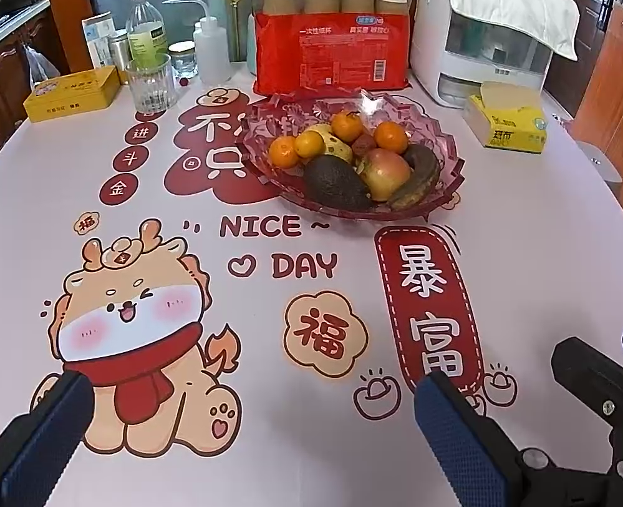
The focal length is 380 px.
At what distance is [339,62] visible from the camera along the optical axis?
1.965ft

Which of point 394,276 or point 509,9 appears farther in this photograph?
point 509,9

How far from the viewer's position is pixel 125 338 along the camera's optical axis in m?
0.33

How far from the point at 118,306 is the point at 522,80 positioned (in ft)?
2.43

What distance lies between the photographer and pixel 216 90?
25.25 inches

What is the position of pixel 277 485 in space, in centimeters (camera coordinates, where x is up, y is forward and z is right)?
(-18.6, 26.8, -2.1)

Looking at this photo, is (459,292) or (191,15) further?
(191,15)

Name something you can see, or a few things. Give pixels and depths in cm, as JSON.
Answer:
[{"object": "avocado", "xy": [337, 183], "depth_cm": 41.0}, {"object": "yellow tissue box", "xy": [508, 118], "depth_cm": 56.4}, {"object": "table", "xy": [533, 249], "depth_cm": 45.5}, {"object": "apple", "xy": [386, 171], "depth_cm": 42.7}, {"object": "white appliance", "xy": [483, 43], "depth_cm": 55.5}, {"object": "fruit bowl", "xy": [446, 149], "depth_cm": 46.4}]

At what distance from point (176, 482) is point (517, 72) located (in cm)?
78.1

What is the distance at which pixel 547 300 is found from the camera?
0.41m

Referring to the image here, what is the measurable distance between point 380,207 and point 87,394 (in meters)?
0.37

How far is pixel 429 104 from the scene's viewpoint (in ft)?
2.17

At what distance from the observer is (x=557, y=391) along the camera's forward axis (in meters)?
0.33

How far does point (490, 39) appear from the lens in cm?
54.9

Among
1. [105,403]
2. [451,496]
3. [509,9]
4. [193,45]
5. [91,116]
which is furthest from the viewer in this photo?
[193,45]

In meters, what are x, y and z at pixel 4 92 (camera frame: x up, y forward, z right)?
(0.773, 1.225, -1.367)

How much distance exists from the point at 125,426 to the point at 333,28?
2.031 feet

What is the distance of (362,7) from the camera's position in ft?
1.81
